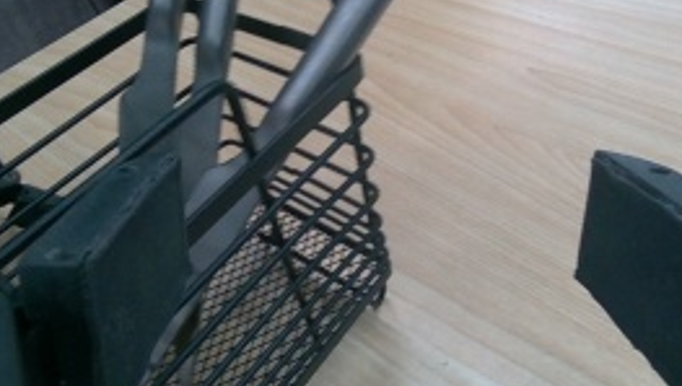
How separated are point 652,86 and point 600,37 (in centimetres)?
5.2

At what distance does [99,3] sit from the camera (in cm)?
118.7

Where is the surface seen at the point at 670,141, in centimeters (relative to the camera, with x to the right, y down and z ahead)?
(16.3, -2.6, 27.9)

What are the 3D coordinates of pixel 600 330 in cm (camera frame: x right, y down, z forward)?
(9.9, 5.2, 22.1)

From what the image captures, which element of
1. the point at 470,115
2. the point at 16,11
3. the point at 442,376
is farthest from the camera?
the point at 16,11

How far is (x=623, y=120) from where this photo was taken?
0.293 metres

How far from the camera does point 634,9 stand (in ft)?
1.167

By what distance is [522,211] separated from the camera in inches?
10.33

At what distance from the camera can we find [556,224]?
0.839 feet

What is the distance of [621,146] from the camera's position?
0.281 meters

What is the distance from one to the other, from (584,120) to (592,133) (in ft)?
0.035

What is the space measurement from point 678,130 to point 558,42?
0.093m

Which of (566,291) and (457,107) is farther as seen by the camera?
(457,107)

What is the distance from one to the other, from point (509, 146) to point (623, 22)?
0.450ft

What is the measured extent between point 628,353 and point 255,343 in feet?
0.472

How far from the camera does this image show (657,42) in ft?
1.084

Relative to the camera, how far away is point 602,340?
21.8cm

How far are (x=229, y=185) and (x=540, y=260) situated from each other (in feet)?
0.580

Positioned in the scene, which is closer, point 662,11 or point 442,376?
point 442,376

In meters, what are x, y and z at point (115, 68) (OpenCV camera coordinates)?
(-0.160, -0.089, 0.392)

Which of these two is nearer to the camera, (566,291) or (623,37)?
(566,291)

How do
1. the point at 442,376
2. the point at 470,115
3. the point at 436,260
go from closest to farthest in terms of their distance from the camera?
the point at 442,376, the point at 436,260, the point at 470,115

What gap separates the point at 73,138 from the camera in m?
0.340
